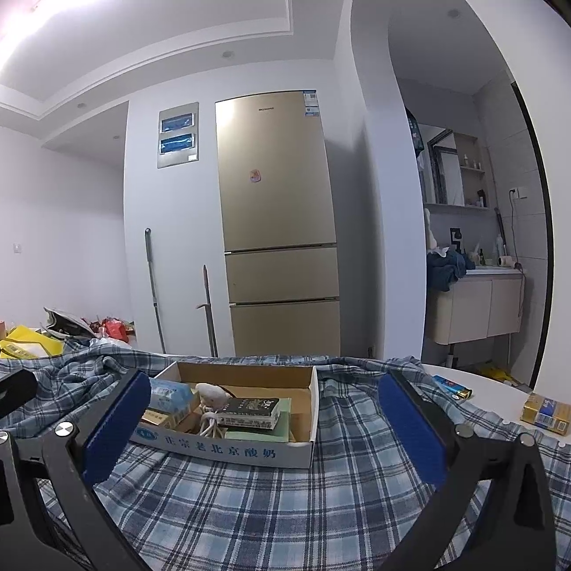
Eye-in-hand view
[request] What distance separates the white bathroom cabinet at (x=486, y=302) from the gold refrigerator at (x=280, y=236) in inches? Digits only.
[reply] 49.6
